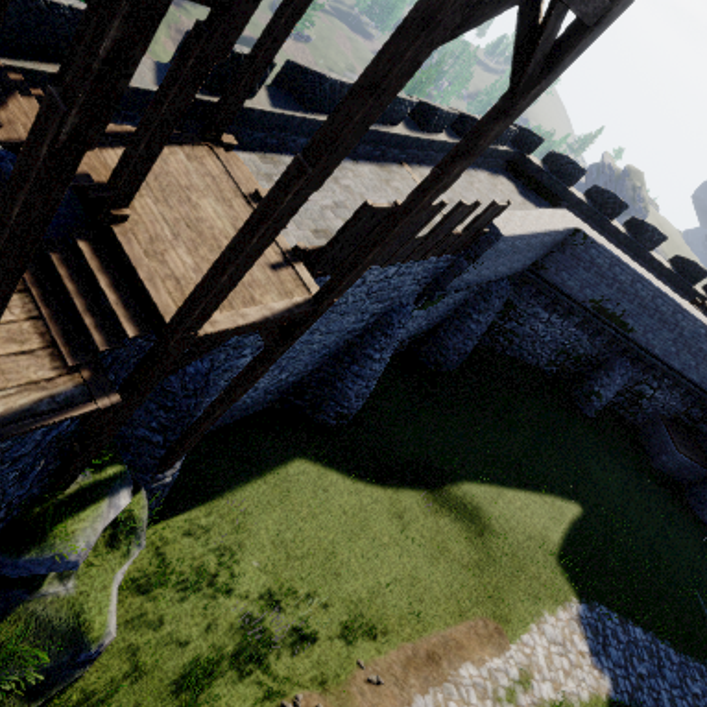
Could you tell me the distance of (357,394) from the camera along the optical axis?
2018 centimetres

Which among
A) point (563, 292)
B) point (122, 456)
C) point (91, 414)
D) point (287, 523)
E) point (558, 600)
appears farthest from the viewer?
point (563, 292)

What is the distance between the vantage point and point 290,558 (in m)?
16.4

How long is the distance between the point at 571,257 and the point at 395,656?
1634 cm

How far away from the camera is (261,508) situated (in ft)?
55.8

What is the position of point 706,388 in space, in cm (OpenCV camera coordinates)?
(1725, 149, 3013)

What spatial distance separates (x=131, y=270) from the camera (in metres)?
7.63

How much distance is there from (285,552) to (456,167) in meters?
11.8

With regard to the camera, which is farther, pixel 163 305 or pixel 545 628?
pixel 545 628

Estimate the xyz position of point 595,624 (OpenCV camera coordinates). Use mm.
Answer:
(7662, 8446, 20524)

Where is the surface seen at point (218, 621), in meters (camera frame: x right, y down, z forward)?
(-2.96, 5.68, 13.66)

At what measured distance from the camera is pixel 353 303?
1546cm

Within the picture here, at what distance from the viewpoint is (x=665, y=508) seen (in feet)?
96.2

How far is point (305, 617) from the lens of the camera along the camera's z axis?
1518 centimetres

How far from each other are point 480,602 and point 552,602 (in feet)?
9.28

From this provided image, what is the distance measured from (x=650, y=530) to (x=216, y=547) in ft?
65.4

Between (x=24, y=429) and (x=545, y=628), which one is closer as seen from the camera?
(x=24, y=429)

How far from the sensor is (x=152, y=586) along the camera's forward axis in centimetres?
1330

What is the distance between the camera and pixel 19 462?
8.14m

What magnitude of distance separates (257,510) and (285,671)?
13.6 feet

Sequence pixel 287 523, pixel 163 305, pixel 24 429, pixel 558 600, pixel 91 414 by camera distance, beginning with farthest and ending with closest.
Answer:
pixel 558 600, pixel 287 523, pixel 163 305, pixel 91 414, pixel 24 429

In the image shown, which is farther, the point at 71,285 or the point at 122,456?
the point at 122,456

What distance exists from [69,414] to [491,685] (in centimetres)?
1401
